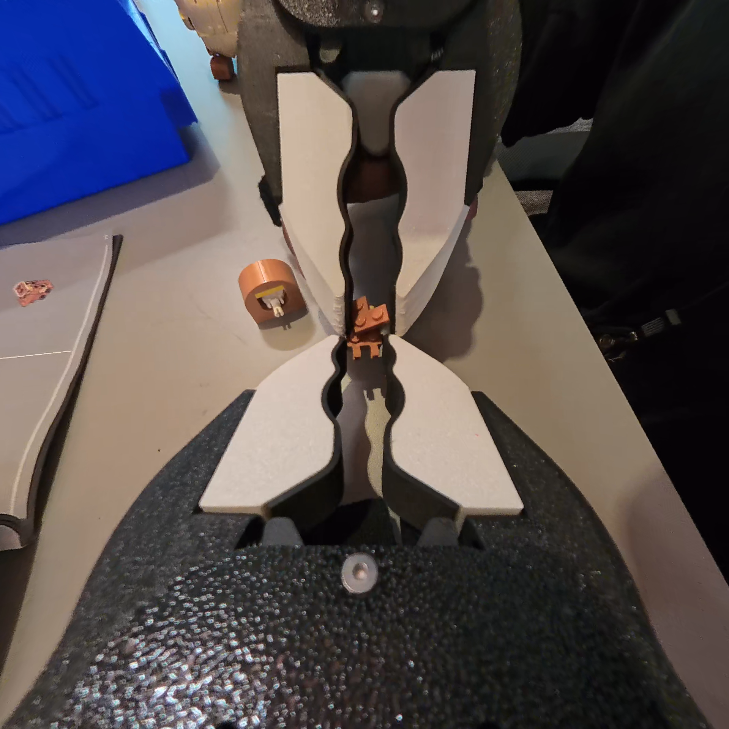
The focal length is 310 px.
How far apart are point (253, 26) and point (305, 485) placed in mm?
146

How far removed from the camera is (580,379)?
0.168 meters

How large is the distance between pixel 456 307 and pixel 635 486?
125mm

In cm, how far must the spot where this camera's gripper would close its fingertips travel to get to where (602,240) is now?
18.8

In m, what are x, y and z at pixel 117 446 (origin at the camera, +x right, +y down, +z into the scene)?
(-0.129, 0.043, 0.160)

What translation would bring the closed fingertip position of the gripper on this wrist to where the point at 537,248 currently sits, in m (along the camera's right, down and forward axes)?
(0.117, -0.067, 0.063)

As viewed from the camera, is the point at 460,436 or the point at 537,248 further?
the point at 537,248

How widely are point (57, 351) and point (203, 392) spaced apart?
9.5cm

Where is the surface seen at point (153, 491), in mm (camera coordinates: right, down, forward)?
(-45, 27, 65)

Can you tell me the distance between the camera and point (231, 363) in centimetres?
17.8

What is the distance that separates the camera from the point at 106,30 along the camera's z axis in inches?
6.81

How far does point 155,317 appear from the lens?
19.3 cm

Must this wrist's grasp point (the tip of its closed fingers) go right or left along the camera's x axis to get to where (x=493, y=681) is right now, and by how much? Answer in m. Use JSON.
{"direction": "right", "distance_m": 0.017}

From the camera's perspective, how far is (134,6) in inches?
10.46

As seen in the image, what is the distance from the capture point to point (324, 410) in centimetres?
8.6

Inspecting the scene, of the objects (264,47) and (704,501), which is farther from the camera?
(704,501)

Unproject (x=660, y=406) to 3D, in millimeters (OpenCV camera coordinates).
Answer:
(174, 24, 180)

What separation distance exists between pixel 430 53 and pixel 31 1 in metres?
0.211

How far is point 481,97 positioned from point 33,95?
0.848 ft

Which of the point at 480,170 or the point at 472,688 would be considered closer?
the point at 472,688

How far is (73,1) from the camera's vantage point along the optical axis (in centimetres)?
16.0

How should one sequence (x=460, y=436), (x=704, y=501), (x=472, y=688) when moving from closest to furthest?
1. (x=472, y=688)
2. (x=460, y=436)
3. (x=704, y=501)

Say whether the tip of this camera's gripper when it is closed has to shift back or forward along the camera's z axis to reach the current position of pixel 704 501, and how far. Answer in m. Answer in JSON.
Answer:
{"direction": "forward", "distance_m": 0.026}

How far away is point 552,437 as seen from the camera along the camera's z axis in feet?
0.510

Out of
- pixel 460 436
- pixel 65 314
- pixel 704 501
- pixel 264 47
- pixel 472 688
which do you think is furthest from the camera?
pixel 65 314

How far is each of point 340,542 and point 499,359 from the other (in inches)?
4.98

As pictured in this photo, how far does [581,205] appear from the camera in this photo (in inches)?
8.94
